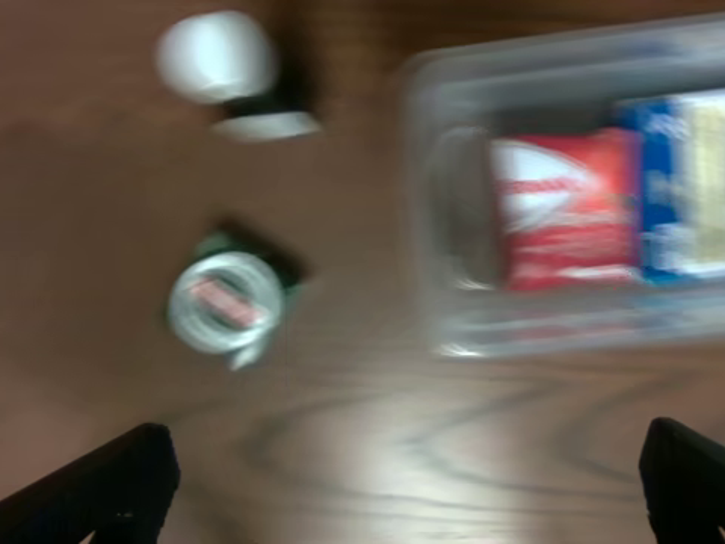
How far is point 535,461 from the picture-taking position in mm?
314

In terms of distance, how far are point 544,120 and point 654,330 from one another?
15.0cm

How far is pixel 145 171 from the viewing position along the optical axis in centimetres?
32.0

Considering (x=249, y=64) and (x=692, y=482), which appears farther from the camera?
(x=249, y=64)

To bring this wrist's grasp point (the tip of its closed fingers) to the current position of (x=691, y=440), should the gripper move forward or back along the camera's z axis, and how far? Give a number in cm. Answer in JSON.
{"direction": "back", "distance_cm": 1.8}

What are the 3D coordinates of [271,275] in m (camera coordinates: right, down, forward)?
(-0.054, 0.002, 0.300)

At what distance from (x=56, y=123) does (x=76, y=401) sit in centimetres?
18.2

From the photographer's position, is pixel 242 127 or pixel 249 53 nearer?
pixel 249 53

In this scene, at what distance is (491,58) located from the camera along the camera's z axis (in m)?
0.292

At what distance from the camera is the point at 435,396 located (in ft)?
1.037

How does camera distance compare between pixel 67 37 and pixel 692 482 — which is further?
pixel 67 37

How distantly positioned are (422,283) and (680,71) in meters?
0.202

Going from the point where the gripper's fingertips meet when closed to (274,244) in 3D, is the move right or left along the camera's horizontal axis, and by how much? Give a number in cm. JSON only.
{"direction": "left", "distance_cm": 6.1}

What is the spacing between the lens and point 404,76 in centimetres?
29.8

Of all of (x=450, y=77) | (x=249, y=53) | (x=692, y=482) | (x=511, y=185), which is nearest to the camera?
(x=692, y=482)

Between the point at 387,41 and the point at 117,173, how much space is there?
18.9 cm

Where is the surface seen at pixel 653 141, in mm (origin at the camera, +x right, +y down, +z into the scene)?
(159, -72, 257)

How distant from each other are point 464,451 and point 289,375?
0.125 metres

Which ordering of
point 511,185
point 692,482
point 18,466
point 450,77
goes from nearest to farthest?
point 692,482, point 511,185, point 450,77, point 18,466

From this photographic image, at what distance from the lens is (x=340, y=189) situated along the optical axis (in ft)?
1.013

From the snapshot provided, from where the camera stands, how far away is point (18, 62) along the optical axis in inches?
12.64

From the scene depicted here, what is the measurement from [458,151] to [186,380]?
0.753 ft

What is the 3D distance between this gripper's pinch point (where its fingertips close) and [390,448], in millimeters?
242

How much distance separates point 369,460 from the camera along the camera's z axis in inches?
12.79

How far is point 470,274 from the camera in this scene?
30.6 cm

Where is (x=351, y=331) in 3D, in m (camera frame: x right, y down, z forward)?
(-0.007, 0.038, 0.317)

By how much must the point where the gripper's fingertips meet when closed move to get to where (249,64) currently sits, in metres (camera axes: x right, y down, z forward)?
(-0.052, -0.120, 0.112)
